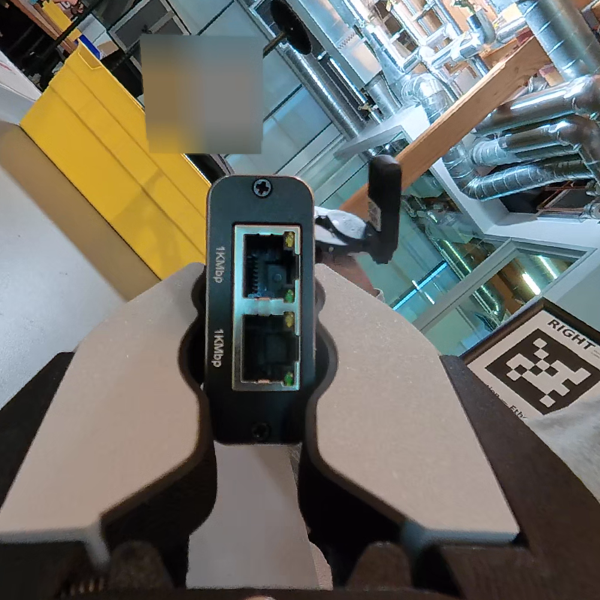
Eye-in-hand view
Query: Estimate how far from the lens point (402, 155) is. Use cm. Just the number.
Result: 307.6
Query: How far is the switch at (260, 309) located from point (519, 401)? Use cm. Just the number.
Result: 98.2
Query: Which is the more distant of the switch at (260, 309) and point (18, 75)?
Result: point (18, 75)
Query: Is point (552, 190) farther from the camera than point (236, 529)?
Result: yes
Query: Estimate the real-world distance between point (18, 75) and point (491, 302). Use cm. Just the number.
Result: 484.2
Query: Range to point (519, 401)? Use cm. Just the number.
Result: 96.2
